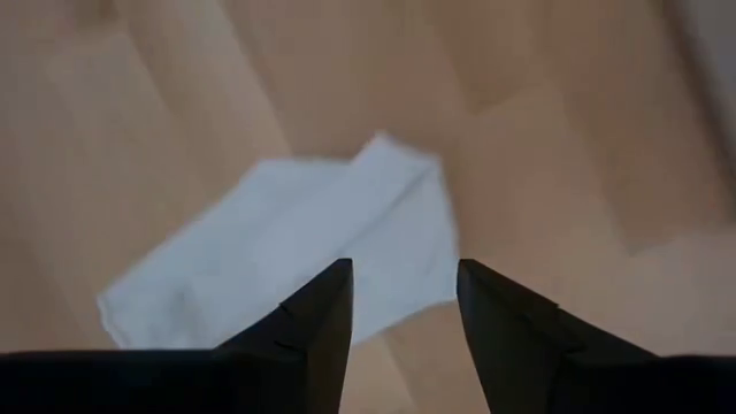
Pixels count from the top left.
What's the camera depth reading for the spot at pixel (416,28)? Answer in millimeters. 180 mm
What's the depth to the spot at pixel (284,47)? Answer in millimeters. 177 mm
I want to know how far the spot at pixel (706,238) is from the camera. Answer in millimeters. 194 mm
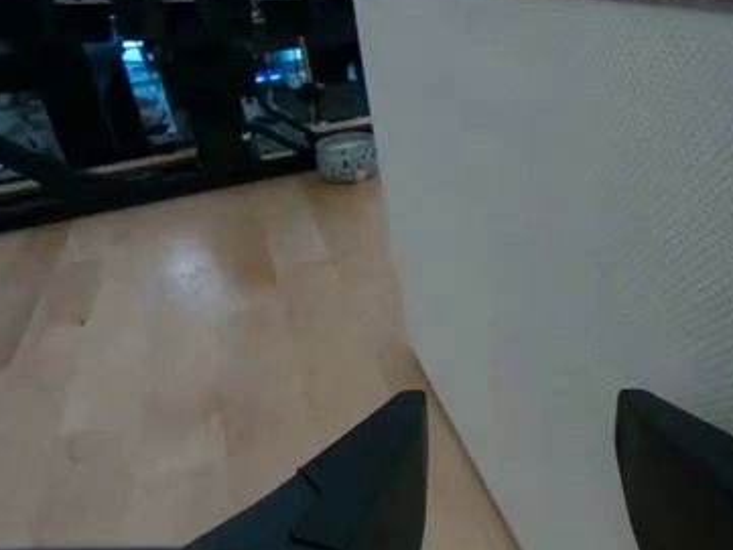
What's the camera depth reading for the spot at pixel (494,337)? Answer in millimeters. 206 mm
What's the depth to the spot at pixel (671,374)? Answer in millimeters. 105 mm
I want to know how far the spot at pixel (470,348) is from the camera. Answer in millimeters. 240 mm
